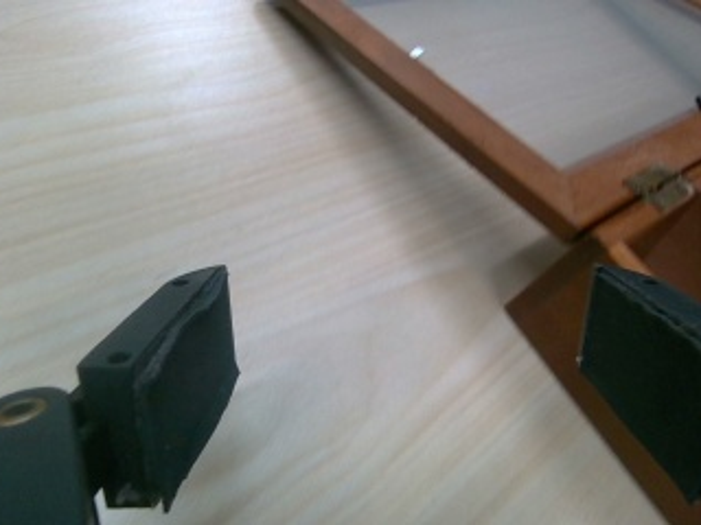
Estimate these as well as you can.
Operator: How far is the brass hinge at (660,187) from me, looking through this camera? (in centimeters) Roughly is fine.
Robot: approx. 15 centimeters
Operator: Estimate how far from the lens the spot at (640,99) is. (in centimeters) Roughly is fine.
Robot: approx. 28 centimeters
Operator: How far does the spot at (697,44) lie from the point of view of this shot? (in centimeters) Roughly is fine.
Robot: approx. 34 centimeters
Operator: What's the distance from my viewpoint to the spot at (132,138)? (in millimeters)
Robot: approx. 173 millimeters
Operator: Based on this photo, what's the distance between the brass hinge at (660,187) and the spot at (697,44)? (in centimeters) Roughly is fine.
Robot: approx. 27 centimeters
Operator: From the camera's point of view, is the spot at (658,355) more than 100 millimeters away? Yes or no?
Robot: no
